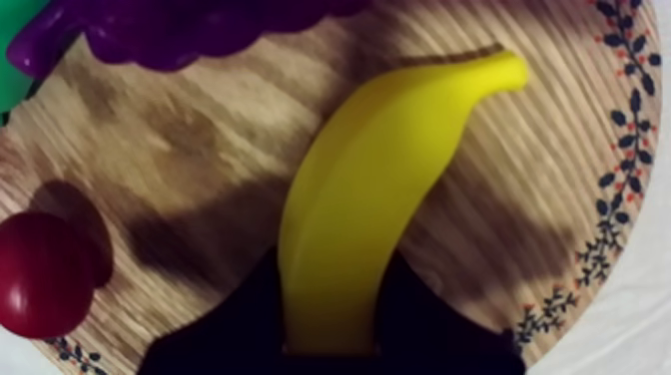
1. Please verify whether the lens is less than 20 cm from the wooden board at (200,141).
yes
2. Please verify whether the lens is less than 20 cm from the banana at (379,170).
yes
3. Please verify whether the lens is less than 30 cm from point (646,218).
yes
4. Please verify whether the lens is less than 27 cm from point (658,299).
yes
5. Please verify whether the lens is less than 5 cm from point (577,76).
no
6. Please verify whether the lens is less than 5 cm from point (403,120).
no
